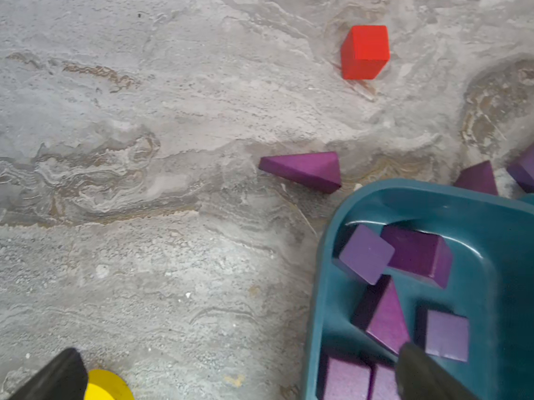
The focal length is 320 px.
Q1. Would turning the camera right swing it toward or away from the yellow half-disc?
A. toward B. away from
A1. B

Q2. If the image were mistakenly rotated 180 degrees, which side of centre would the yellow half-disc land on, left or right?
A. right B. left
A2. A

